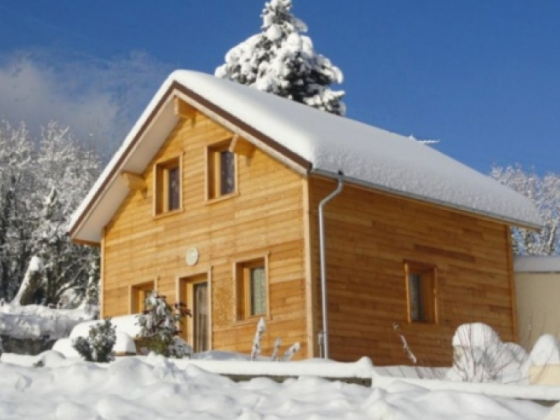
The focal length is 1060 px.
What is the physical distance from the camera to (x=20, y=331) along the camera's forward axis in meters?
25.3

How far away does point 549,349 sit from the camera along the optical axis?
495 inches

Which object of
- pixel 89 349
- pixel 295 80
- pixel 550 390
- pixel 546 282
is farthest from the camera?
pixel 295 80

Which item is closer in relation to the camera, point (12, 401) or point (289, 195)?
point (12, 401)

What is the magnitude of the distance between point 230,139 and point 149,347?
5.46 m

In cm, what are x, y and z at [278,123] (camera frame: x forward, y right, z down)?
(1806, -3, -147)

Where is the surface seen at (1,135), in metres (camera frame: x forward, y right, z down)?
(43.11, -11.36, -3.03)

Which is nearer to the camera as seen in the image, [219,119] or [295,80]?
[219,119]

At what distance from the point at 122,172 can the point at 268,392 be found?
41.7ft

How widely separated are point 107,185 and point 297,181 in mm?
5083

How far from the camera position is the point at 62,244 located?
124 feet

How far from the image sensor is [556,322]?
2151 centimetres

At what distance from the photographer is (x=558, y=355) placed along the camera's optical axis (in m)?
12.5

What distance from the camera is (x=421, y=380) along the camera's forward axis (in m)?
9.31

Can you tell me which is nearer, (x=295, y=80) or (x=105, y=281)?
(x=105, y=281)

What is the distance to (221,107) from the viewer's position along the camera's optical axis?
62.9ft

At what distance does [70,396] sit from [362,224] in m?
9.91

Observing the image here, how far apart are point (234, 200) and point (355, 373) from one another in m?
9.84

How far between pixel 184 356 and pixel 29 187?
28.4 meters

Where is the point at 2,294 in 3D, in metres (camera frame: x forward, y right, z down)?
(39.71, -10.41, 3.17)

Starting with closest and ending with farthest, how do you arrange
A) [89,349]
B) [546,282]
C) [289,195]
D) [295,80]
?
1. [89,349]
2. [289,195]
3. [546,282]
4. [295,80]

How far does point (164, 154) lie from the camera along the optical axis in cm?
2122

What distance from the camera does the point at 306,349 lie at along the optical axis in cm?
1702
